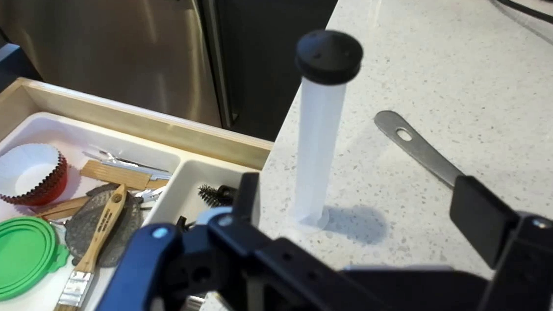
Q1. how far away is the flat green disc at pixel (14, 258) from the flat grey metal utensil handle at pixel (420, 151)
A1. 43.6 cm

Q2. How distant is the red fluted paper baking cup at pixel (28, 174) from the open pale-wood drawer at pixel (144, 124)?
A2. 14.9 cm

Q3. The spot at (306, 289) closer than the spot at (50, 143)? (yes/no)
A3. yes

